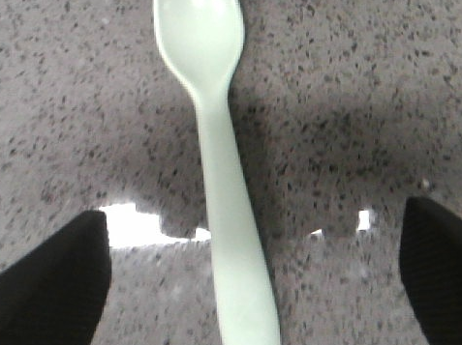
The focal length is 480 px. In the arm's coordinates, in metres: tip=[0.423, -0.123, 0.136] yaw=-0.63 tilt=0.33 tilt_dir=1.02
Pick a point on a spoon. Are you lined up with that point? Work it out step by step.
Spoon: at (197, 9)
Spot straight below the gripper: (255, 184)
Error right in the image ≈ -0.022 m
Error up in the image ≈ 0.064 m
Image right, in the arm's axes = (cos(yaw), sin(yaw)) = (cos(-0.63), sin(-0.63)) = (0.808, -0.589)
Image up, in the arm's axes = (-sin(yaw), cos(yaw)) = (0.589, 0.808)
Move = error right · image right + error up · image up = -0.022 · (0.808, -0.589) + 0.064 · (0.589, 0.808) = (0.020, 0.065) m
Goal = tip + move = (0.423, -0.123) + (0.020, 0.065) = (0.443, -0.058) m
Length of the move = √(0.020² + 0.065²) = 0.068 m
Lined up (within 0.02 m)? 0.068 ≥ 0.02, so no
